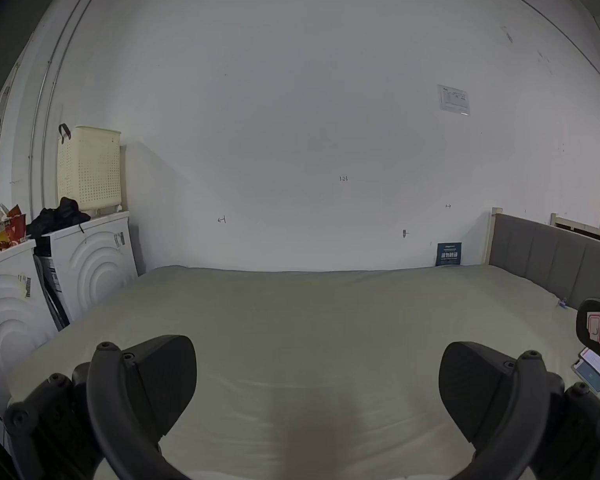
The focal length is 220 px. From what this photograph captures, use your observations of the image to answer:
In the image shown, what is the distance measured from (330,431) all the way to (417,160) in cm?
117.6

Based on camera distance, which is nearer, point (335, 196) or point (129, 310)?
point (129, 310)

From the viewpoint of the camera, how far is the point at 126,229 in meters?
1.051

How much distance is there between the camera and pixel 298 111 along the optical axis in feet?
3.246

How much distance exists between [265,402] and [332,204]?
2.967 ft

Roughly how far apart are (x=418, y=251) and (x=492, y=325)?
65.4cm

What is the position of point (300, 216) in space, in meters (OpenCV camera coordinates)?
(-0.001, -0.118, 1.112)

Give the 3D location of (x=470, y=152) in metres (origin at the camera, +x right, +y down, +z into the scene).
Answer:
(0.960, -0.507, 0.954)

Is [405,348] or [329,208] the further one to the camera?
[329,208]

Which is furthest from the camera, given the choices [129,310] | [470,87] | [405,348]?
[470,87]

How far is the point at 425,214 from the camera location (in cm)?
106.6

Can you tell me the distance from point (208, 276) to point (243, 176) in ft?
1.756

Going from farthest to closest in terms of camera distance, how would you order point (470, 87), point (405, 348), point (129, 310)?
point (470, 87) → point (129, 310) → point (405, 348)

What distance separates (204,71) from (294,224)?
1026 millimetres

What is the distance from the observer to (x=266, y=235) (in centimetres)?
114.6

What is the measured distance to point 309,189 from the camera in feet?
3.538

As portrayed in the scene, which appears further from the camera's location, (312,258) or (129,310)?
(312,258)

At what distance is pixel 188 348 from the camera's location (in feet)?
0.292

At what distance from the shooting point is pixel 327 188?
107.1cm

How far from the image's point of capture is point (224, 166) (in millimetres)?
1079

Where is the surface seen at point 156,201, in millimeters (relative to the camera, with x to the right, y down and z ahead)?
(-859, -221, 1148)

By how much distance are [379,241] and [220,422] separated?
40.95 inches

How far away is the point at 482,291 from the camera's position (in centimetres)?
71.3
